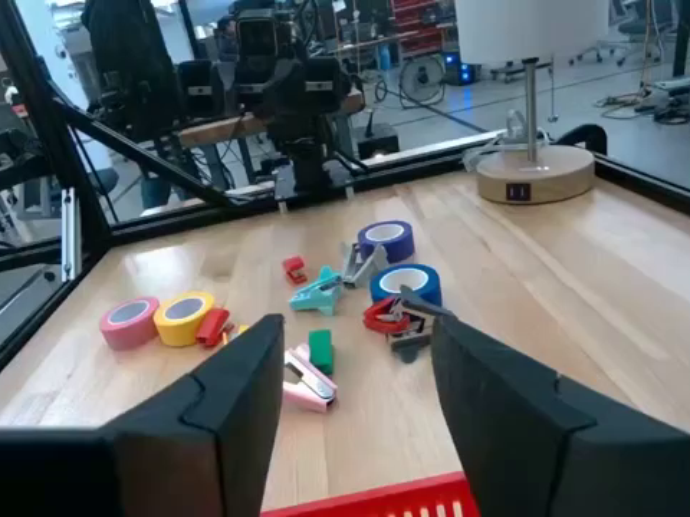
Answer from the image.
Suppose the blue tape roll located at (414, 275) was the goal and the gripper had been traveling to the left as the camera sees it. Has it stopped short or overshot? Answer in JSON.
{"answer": "overshot"}
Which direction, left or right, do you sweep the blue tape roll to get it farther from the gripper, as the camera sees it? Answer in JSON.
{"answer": "right"}
